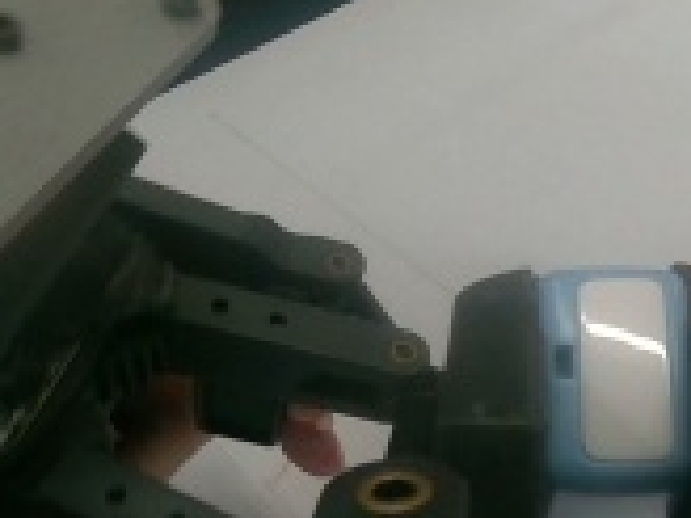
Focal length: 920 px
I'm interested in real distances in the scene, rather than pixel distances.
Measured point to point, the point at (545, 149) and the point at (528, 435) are 12 in apart.
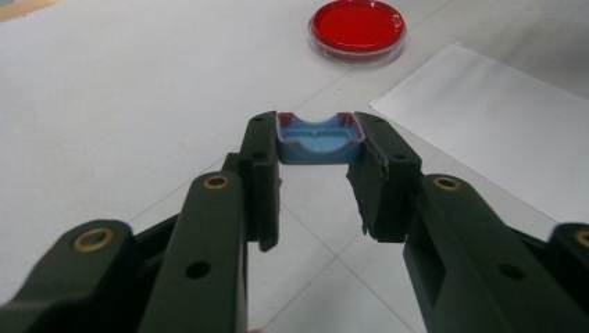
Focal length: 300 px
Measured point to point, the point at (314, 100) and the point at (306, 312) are 6 in apart.
